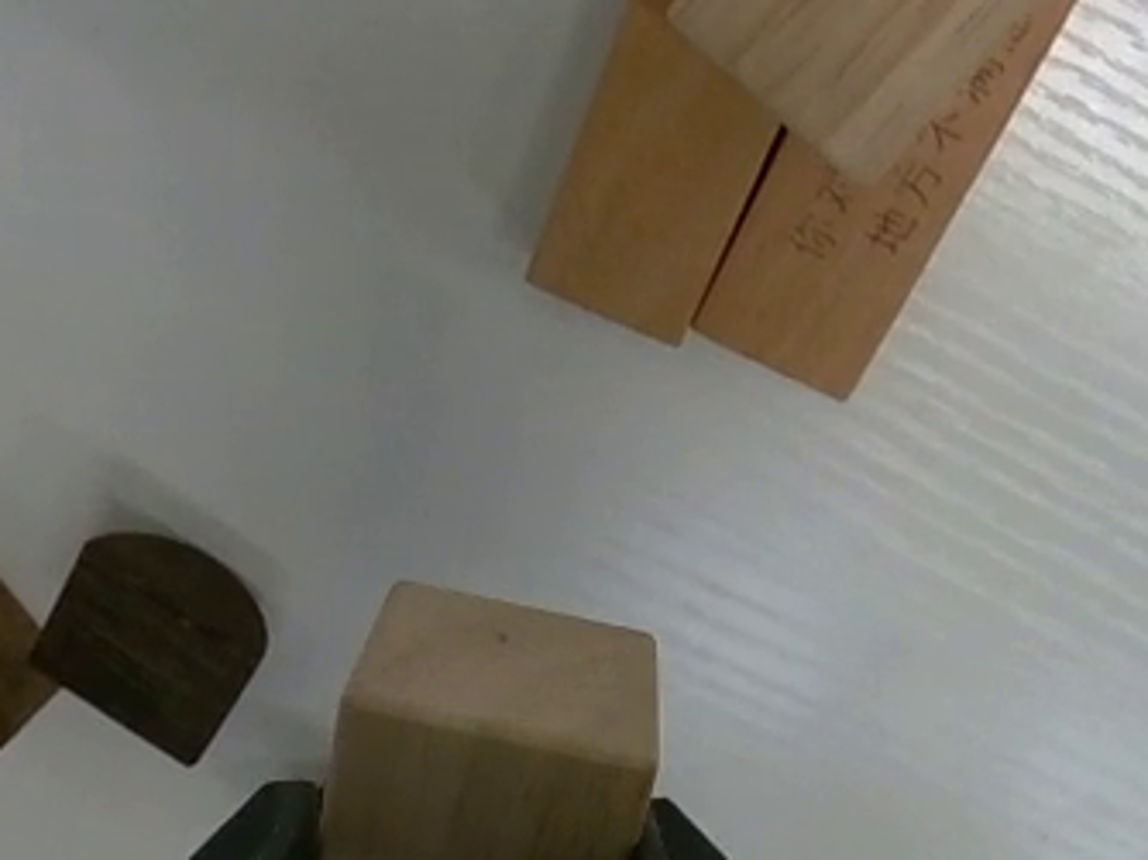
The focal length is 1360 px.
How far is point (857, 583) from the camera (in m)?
0.217
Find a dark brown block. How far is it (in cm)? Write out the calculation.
Pixel: (159, 634)
Opposite edges: (69, 578), (242, 689)
Size in pixels = √((242 − 69)² + (689 − 578)²) = 206 px
Actual size ≈ 3.5 cm
Depth = focal length × actual size / size in pixels = 1360 × 3.5 / 206 = 23.1 cm
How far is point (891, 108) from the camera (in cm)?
14.4
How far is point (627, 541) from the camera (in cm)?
22.2
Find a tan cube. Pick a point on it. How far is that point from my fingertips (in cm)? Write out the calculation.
Where the fingertips would meet: pixel (460, 812), depth ≈ 14.9 cm
Tan cube: pixel (496, 761), depth ≈ 12.4 cm
Forward = object depth − fingertip depth = 12.4 − 14.9 = -2.5 cm
Right of the fingertips ≈ 0.4 cm
Down from the fingertips ≈ -0.8 cm
Total distance = √(forward² + right² + down²) = √((-2.5)² + 0.4² + (-0.8)²) = 2.7 cm
